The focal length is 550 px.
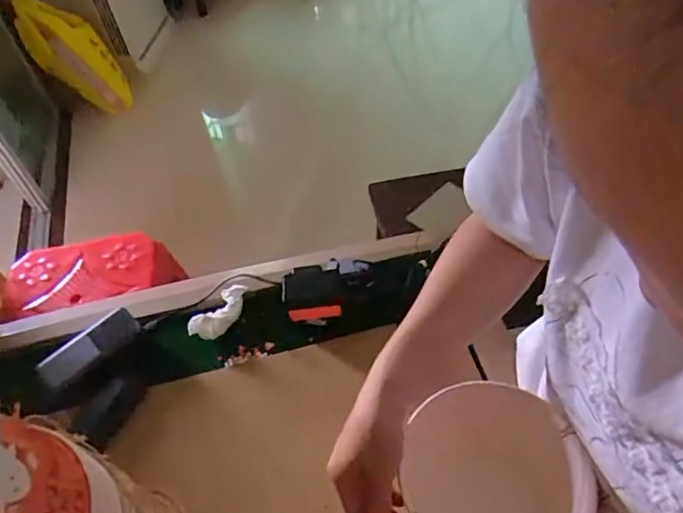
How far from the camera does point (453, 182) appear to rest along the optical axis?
133.2cm

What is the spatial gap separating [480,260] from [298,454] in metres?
0.30

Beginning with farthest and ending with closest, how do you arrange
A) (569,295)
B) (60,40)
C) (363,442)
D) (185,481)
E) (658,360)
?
1. (60,40)
2. (185,481)
3. (363,442)
4. (569,295)
5. (658,360)

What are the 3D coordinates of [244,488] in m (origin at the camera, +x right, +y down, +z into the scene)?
(-0.104, 0.249, 0.589)

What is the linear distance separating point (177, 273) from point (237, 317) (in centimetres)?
38.7

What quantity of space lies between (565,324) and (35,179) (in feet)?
7.54

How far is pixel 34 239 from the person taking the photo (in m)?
1.95

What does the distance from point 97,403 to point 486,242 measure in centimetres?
51.5

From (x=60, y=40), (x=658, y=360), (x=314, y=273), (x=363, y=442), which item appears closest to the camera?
(x=658, y=360)

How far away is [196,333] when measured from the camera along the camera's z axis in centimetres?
72.4

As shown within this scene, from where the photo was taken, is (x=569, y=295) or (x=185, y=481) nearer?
(x=569, y=295)

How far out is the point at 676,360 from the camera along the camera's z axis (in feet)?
1.00

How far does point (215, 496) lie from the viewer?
1.901 feet

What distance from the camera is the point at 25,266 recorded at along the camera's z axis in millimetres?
1058

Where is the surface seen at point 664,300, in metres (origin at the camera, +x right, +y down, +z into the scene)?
(0.183, 0.025, 0.310)

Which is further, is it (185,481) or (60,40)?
(60,40)

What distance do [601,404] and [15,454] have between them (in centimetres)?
38.2

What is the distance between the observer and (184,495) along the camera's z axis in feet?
1.88

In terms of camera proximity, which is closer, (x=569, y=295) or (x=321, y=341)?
(x=569, y=295)

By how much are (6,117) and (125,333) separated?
1.65 m

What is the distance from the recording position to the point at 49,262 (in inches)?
41.31

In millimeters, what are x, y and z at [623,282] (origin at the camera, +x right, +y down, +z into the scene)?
(173, 16, 336)

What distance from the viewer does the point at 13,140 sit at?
2.04m
